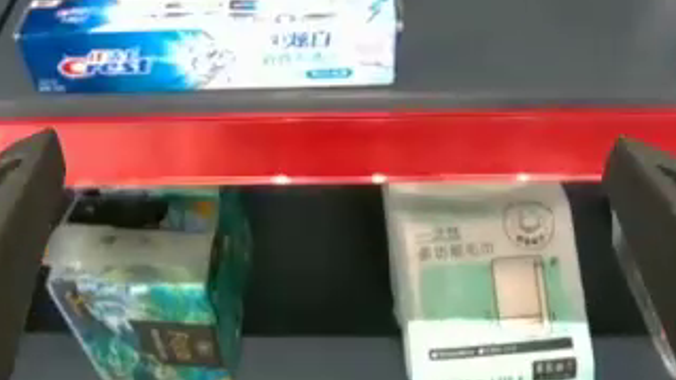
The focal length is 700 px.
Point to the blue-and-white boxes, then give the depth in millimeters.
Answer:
(213, 37), 357 millimeters

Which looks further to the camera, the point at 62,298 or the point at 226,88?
the point at 62,298

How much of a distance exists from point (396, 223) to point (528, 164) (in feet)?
1.013

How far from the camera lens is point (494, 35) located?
1.345 feet

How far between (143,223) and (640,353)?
1.652 ft

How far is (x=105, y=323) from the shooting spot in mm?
582

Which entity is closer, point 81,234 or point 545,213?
point 81,234

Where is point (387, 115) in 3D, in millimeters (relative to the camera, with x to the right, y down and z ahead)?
(27, -39, 367)

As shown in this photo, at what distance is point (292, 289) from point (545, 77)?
0.441 metres

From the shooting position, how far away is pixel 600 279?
0.761 m

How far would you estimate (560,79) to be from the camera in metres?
0.381

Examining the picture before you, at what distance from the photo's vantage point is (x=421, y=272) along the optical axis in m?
0.675

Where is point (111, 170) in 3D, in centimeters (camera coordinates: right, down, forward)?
(-12.3, -1.0, 37.4)

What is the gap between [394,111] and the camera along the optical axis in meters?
0.368

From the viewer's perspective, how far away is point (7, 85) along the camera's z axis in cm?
37.5

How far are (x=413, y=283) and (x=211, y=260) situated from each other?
0.694 feet

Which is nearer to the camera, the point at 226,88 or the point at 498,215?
the point at 226,88

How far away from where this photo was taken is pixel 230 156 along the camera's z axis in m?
0.372
